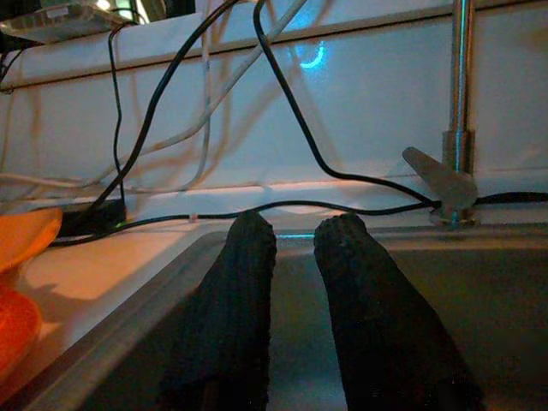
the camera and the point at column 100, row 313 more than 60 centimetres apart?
Nope

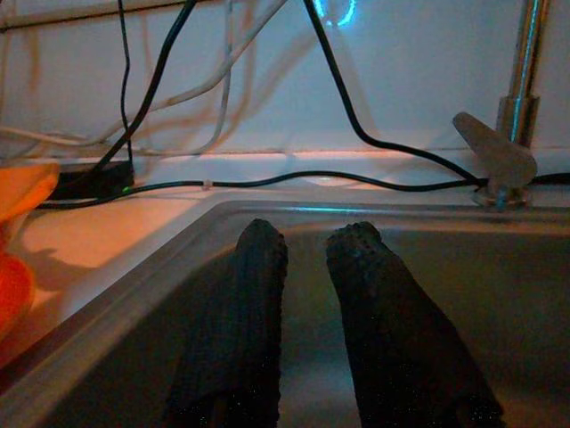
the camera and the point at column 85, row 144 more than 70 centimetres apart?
Nope

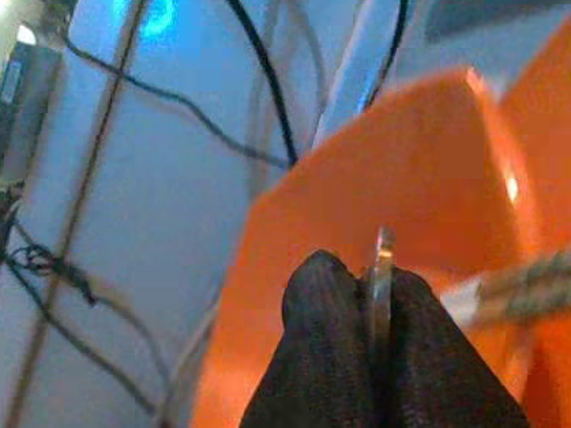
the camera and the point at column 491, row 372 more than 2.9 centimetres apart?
Yep

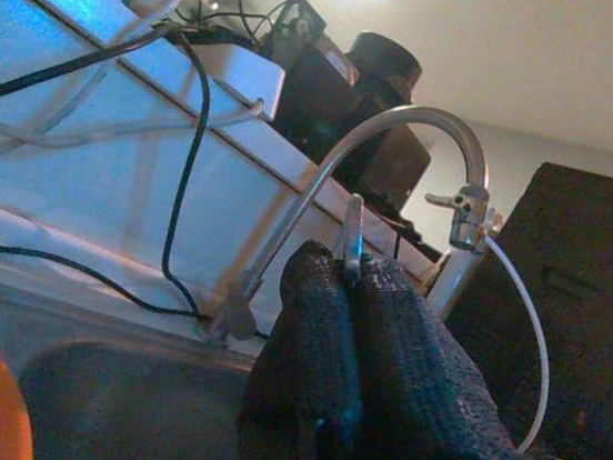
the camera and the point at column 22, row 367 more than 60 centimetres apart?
Nope

